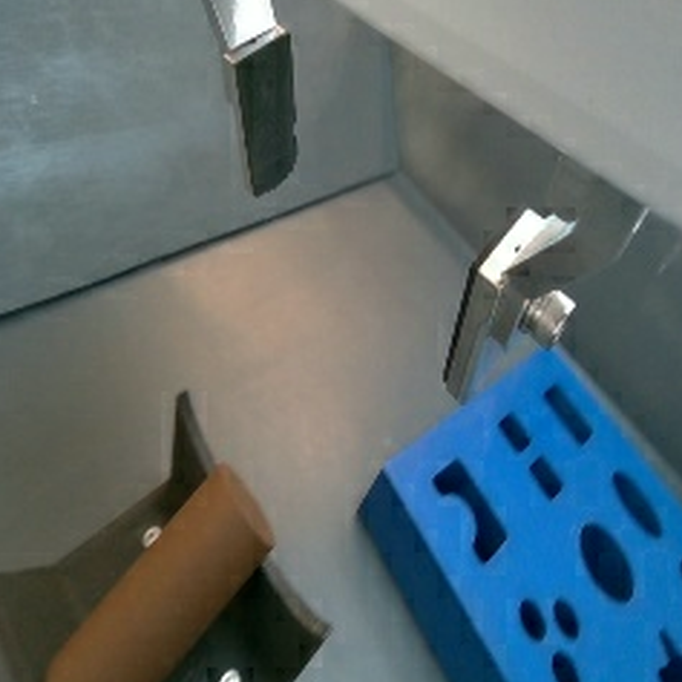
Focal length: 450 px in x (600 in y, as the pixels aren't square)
Is the board at (568, 542) at a shallower depth than the fixture at (105, 568)?
Nope.
Measure how much further back point (476, 182) is relative to point (188, 237).
149 mm.
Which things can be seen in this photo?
In view are a blue block with holes, a brown cylinder, a dark curved holder with screws, two gripper fingers and grey bin walls.
Can you see whether point (125, 30) or point (277, 214) is farther from the camera?
Point (277, 214).
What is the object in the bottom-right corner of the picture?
It is a blue block with variously shaped holes cut into its top.
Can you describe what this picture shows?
A gripper's two fingers reach into a grey metal bin that holds a blue block full of cutouts and a brown cylinder resting on a dark curved holder.
